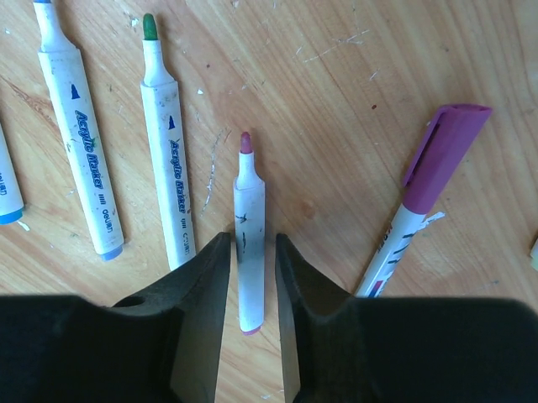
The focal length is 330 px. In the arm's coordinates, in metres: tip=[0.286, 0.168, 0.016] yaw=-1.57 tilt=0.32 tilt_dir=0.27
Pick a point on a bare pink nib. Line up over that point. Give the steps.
Bare pink nib: pixel (245, 138)
Spot straight below the gripper: (252, 242)
Offset right in the image ≈ -0.002 m
Offset up in the image ≈ 0.051 m
Image right, in the arm's axes = (cos(yaw), sin(yaw)) = (cos(-1.57), sin(-1.57)) = (0.001, -1.000)
Image up, in the arm's axes = (-sin(yaw), cos(yaw)) = (1.000, 0.001)
Move = offset right × image right + offset up × image up = -0.002 × (0.001, -1.000) + 0.051 × (1.000, 0.001) = (0.051, 0.002) m
Target = tip + move = (0.286, 0.168) + (0.051, 0.002) = (0.337, 0.170) m
Distance to move = √(0.051² + 0.002²) = 0.051 m
Lined up before the move (within 0.02 m)? 0.051 ≥ 0.02, so no
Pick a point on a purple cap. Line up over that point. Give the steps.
Purple cap: pixel (455, 126)
Spot straight below the gripper: (252, 242)
Offset right in the image ≈ 0.067 m
Offset up in the image ≈ 0.060 m
Image right, in the arm's axes = (cos(yaw), sin(yaw)) = (cos(-1.57), sin(-1.57)) = (0.001, -1.000)
Image up, in the arm's axes = (-sin(yaw), cos(yaw)) = (1.000, 0.001)
Move = offset right × image right + offset up × image up = 0.067 × (0.001, -1.000) + 0.060 × (1.000, 0.001) = (0.060, -0.067) m
Target = tip + move = (0.286, 0.168) + (0.060, -0.067) = (0.346, 0.101) m
Distance to move = √(0.060² + (-0.067)²) = 0.090 m
Lined up before the move (within 0.02 m)? 0.090 ≥ 0.02, so no
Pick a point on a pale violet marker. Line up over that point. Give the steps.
Pale violet marker: pixel (60, 59)
Spot straight below the gripper: (252, 242)
Offset right in the image ≈ -0.062 m
Offset up in the image ≈ 0.078 m
Image right, in the arm's axes = (cos(yaw), sin(yaw)) = (cos(-1.57), sin(-1.57)) = (0.001, -1.000)
Image up, in the arm's axes = (-sin(yaw), cos(yaw)) = (1.000, 0.001)
Move = offset right × image right + offset up × image up = -0.062 × (0.001, -1.000) + 0.078 × (1.000, 0.001) = (0.078, 0.062) m
Target = tip + move = (0.286, 0.168) + (0.078, 0.062) = (0.364, 0.230) m
Distance to move = √(0.078² + 0.062²) = 0.100 m
Lined up before the move (within 0.02 m)? 0.100 ≥ 0.02, so no
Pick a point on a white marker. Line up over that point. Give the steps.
White marker: pixel (160, 88)
Spot straight below the gripper: (252, 242)
Offset right in the image ≈ -0.029 m
Offset up in the image ≈ 0.069 m
Image right, in the arm's axes = (cos(yaw), sin(yaw)) = (cos(-1.57), sin(-1.57)) = (0.001, -1.000)
Image up, in the arm's axes = (-sin(yaw), cos(yaw)) = (1.000, 0.001)
Move = offset right × image right + offset up × image up = -0.029 × (0.001, -1.000) + 0.069 × (1.000, 0.001) = (0.069, 0.029) m
Target = tip + move = (0.286, 0.168) + (0.069, 0.029) = (0.355, 0.197) m
Distance to move = √(0.069² + 0.029²) = 0.075 m
Lined up before the move (within 0.02 m)? 0.075 ≥ 0.02, so no
